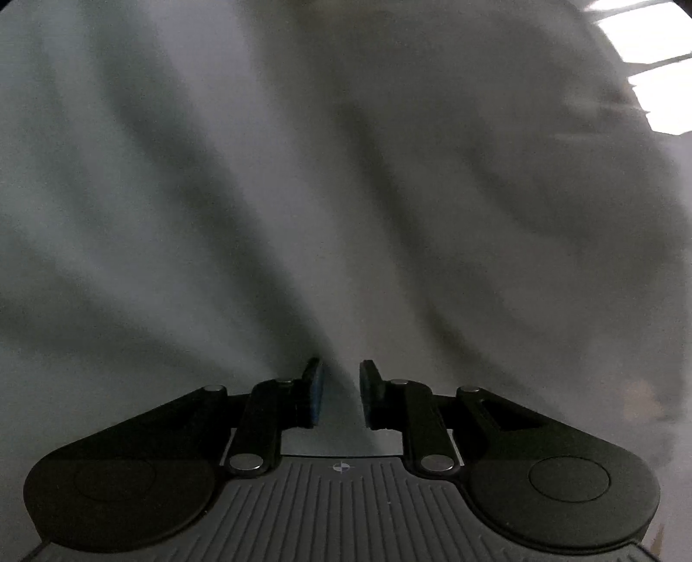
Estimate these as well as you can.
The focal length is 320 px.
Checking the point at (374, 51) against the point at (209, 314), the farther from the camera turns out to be the point at (374, 51).
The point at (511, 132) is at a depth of 19.2 cm.
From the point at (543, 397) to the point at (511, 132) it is 23.2 cm.
